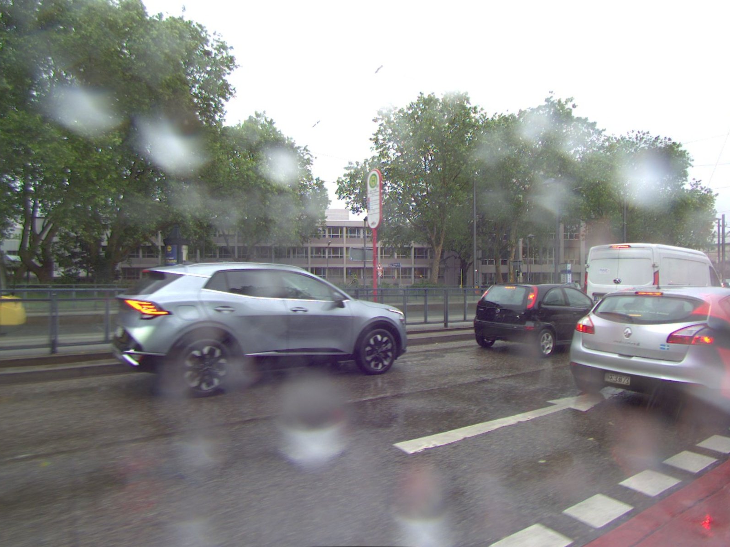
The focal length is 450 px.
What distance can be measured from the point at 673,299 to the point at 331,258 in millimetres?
65980

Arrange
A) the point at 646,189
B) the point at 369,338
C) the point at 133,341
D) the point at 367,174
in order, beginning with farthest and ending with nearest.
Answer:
the point at 646,189
the point at 367,174
the point at 369,338
the point at 133,341

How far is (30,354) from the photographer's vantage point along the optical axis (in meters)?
6.66

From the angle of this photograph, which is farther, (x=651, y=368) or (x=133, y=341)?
(x=133, y=341)

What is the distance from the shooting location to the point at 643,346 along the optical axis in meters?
5.00

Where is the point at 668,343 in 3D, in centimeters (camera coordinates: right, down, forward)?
(327, 73, 488)

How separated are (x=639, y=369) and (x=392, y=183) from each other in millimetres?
41265

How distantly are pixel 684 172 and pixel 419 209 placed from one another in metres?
39.2

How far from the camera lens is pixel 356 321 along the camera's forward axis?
6.82 m

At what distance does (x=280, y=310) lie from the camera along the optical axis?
20.0 feet

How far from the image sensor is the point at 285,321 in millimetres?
6165

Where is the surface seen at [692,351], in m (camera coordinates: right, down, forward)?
(3.45, 0.79, 4.76)

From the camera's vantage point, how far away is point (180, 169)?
111ft

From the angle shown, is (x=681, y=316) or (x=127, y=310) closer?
(x=681, y=316)

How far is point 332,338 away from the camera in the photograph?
6577mm

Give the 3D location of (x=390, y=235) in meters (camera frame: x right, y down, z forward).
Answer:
(2.86, -4.13, 51.10)

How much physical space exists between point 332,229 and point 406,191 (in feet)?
94.2

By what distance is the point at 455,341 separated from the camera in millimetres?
10101

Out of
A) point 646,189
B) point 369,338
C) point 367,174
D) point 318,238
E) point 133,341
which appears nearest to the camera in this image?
point 133,341

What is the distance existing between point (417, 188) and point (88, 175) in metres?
26.9

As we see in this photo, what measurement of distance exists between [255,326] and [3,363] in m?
3.88

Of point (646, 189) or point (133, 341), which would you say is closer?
point (133, 341)

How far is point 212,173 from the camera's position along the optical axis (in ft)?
119
